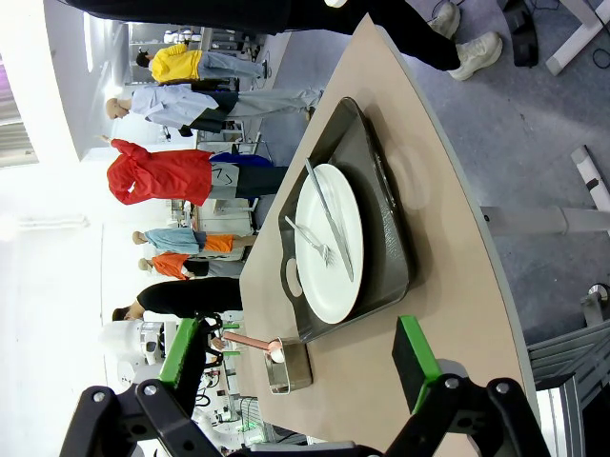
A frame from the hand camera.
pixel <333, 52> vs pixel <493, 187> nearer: Pixel <493, 187>.
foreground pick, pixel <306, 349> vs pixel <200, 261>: Pixel <306, 349>.
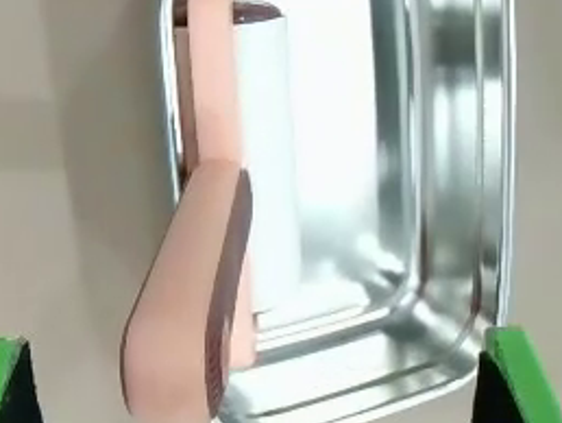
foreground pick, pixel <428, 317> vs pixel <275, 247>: Pixel <275, 247>.
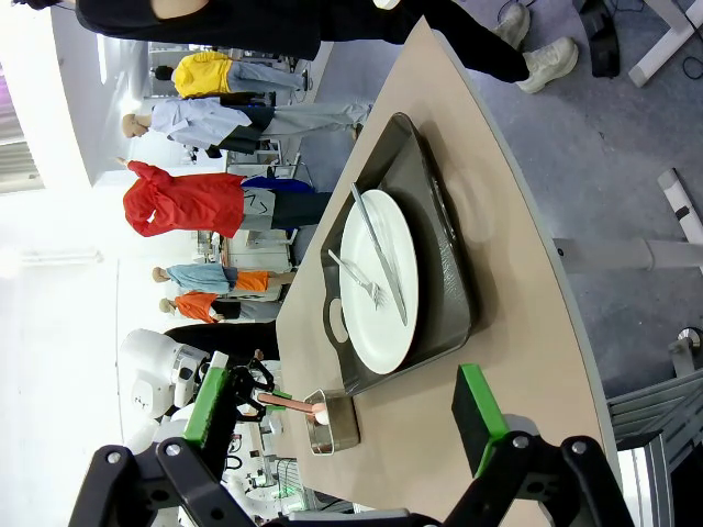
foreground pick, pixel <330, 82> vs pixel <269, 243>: Pixel <330, 82>.
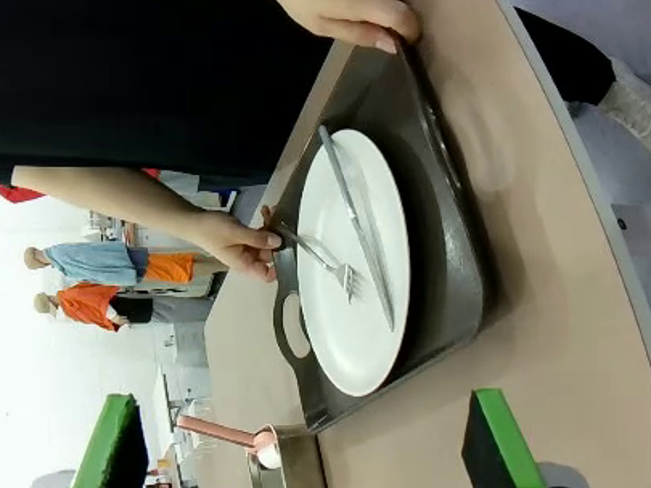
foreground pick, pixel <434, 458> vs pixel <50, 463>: Pixel <434, 458>.
